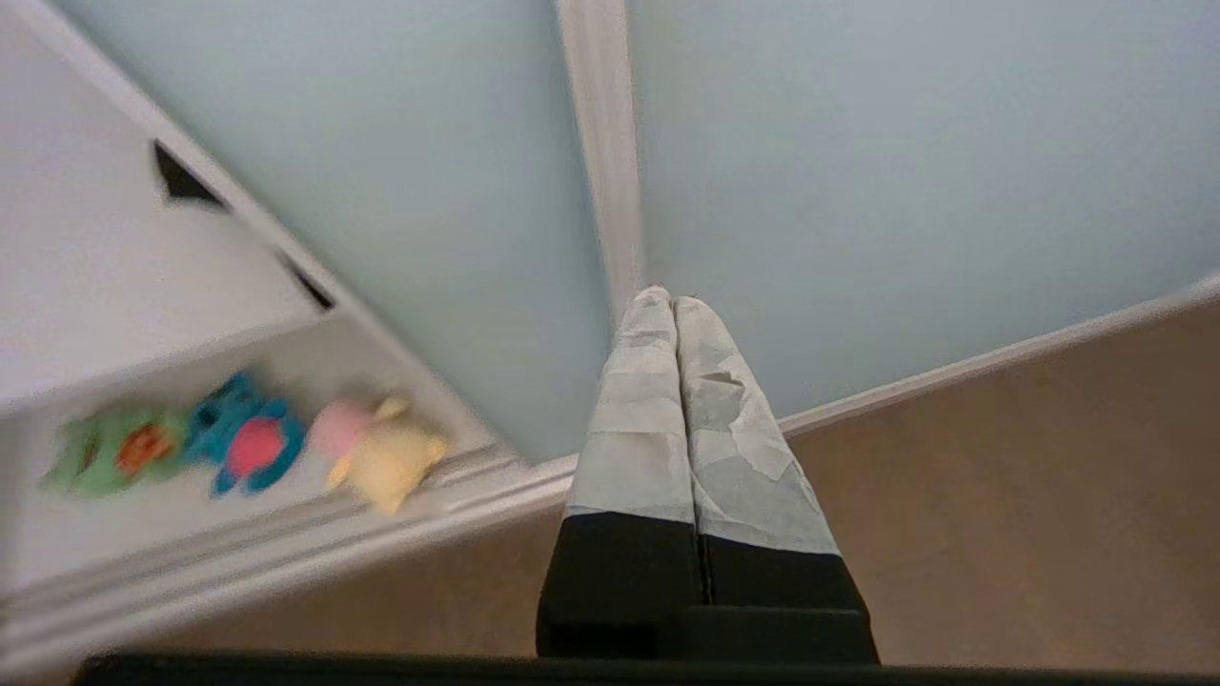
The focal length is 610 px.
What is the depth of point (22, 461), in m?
0.938
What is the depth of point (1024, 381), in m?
1.035
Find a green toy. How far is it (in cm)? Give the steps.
Location: (120, 444)
Endpoints: (103, 411), (124, 488)
Size in the image = √((124 - 103)² + (488 - 411)²) = 80 px
Physical size ≈ 11.7 cm
Depth = focal length · physical size / size in the image = 610 · 11.7 / 80 = 89.2 cm
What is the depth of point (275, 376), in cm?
97.7
